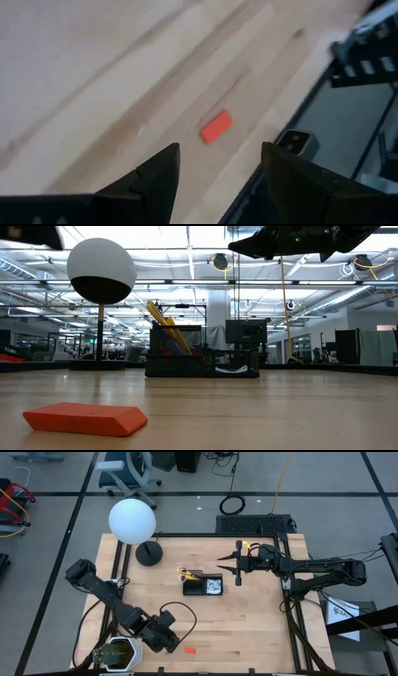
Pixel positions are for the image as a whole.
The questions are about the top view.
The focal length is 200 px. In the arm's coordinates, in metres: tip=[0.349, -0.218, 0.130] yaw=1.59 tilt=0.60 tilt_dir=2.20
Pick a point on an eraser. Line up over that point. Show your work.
Eraser: at (216, 127)
Where the gripper would land: (153, 129)
Gap right in the image ≈ 0.079 m
Gap up in the image ≈ -0.001 m
Image right, in the arm's axes = (cos(yaw), sin(yaw)) = (cos(1.59), sin(1.59)) = (-0.019, 1.000)
Image up, in the arm's axes = (-sin(yaw), cos(yaw)) = (-1.000, -0.019)
Move = gap right × image right + gap up × image up = 0.079 × (-0.019, 1.000) + (-0.001) × (-1.000, -0.019) = (-0.001, 0.079) m
Goal = tip + move = (0.349, -0.218) + (-0.001, 0.079) = (0.348, -0.139) m
Distance to move = √((-0.001)² + 0.079²) = 0.079 m
Already lined up (within 0.02 m)? 0.079 ≥ 0.02, so no
